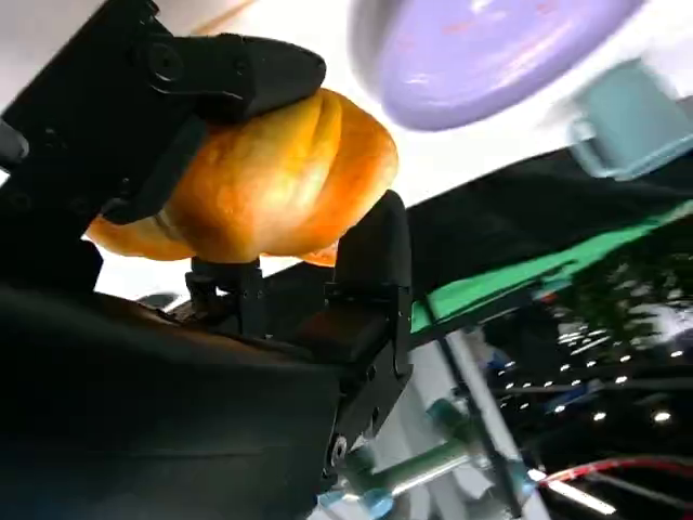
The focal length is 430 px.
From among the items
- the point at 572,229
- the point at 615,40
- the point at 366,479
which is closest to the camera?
the point at 615,40

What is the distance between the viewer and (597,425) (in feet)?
13.520

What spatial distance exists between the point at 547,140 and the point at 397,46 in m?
0.345

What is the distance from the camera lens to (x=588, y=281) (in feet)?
12.166

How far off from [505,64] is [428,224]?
0.509 m

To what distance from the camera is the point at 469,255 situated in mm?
801

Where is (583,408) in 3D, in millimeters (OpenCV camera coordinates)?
(2344, 1439, 4172)

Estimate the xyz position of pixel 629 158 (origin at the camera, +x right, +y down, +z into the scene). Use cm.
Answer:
(26.8, -10.0, 39.8)

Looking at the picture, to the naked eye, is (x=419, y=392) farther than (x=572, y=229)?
Yes

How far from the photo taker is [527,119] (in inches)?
16.87

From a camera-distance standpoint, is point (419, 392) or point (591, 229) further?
point (419, 392)

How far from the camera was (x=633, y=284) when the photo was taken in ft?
11.369

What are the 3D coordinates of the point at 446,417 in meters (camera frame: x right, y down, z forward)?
(0.293, 0.451, 1.242)

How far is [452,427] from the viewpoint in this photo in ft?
3.972

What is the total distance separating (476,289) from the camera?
860mm

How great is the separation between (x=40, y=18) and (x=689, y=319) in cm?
450.4

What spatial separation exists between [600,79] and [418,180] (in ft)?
0.645

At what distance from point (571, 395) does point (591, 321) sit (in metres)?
0.984

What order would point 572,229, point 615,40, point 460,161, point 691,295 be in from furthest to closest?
1. point 691,295
2. point 572,229
3. point 460,161
4. point 615,40

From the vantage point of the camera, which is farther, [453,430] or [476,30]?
[453,430]

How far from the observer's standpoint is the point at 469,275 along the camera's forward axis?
31.10 inches

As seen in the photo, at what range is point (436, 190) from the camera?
507 millimetres

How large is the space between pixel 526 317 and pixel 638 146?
2819 mm
